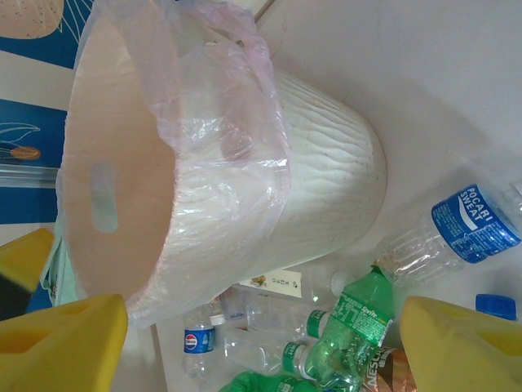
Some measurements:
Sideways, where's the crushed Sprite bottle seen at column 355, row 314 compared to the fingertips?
100mm to the right.
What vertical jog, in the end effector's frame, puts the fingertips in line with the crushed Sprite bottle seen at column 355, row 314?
195mm down.
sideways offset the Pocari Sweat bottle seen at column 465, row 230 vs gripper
178mm to the right.
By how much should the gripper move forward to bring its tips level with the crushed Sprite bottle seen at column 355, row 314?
181mm.
